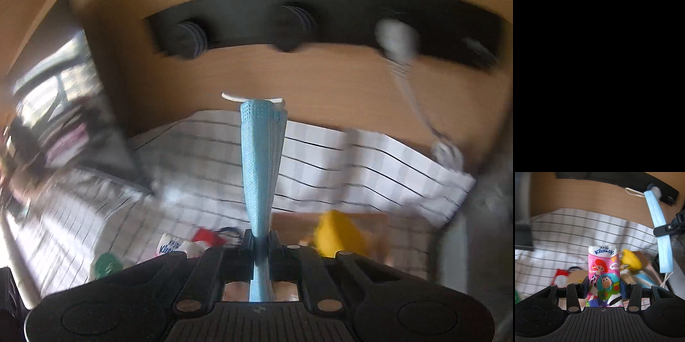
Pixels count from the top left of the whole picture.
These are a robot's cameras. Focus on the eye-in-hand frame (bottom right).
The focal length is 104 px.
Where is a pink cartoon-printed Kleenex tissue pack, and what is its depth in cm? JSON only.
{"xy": [604, 272], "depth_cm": 13.1}
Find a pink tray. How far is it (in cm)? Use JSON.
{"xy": [652, 272], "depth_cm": 35.4}
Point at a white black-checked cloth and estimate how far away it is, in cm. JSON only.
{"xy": [570, 235], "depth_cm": 38.1}
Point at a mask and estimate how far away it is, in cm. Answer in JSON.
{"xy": [658, 219], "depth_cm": 19.3}
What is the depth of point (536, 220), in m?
0.335
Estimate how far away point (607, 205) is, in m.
0.389
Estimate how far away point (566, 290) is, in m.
0.090
